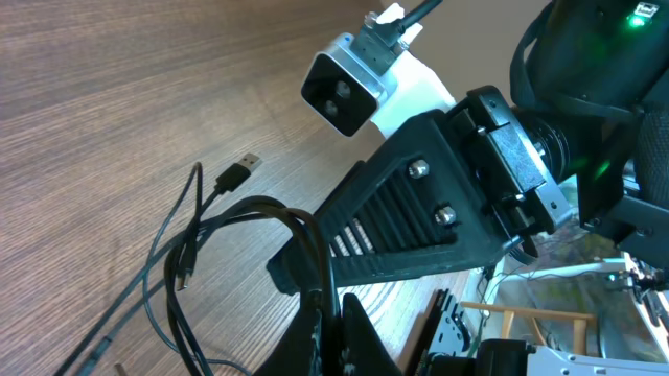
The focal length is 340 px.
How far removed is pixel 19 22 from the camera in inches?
11.65

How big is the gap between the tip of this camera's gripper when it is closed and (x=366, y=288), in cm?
39.7

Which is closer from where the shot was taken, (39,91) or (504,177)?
(504,177)

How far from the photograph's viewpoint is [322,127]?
0.510 metres

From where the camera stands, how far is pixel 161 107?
0.357 m

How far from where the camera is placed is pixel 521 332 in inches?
74.46

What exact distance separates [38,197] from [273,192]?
0.221m

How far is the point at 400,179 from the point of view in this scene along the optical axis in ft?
0.435

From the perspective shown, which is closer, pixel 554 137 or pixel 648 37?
pixel 648 37

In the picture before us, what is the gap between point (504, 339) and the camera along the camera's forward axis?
410 millimetres

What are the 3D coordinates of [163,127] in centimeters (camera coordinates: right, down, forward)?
(-17.9, -6.4, 35.2)

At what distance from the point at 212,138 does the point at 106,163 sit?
0.110m

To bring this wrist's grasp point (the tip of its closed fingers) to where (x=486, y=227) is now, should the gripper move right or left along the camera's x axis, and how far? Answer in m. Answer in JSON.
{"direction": "right", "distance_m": 0.059}

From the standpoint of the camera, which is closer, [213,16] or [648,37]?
[648,37]

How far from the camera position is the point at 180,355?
0.988 feet

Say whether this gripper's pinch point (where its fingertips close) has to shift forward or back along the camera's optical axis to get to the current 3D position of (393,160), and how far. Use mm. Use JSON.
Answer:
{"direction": "forward", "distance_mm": 37}

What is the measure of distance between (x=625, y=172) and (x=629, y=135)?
0.018 meters

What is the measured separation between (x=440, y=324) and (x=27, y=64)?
1.902 ft

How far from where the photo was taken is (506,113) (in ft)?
0.438

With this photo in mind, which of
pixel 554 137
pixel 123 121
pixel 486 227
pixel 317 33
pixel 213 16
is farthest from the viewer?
pixel 317 33

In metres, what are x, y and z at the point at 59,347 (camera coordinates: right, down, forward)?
(-0.207, 0.119, 0.252)

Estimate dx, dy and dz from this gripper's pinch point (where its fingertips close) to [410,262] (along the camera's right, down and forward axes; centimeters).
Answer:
(2.9, -0.6, 3.2)

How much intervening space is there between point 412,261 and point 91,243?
0.282m

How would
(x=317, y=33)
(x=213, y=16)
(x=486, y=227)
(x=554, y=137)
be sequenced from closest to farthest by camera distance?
(x=486, y=227)
(x=554, y=137)
(x=213, y=16)
(x=317, y=33)

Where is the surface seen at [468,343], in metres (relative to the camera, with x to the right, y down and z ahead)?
(0.218, 0.252, 0.549)

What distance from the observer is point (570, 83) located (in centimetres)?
15.9

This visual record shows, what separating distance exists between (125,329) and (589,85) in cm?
35.9
